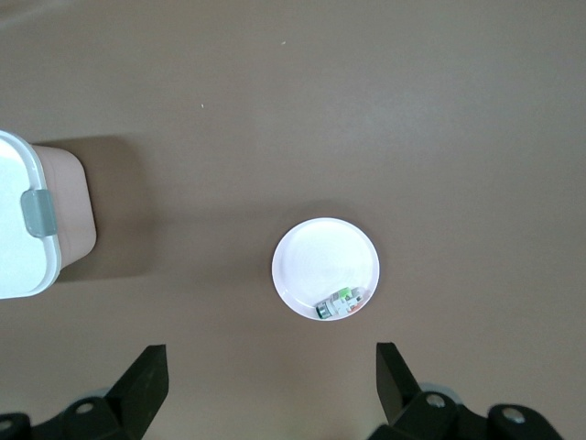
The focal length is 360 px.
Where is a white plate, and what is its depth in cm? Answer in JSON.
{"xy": [324, 256], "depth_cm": 62.1}
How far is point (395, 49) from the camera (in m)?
0.557
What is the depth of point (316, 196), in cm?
60.8
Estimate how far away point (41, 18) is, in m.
0.591
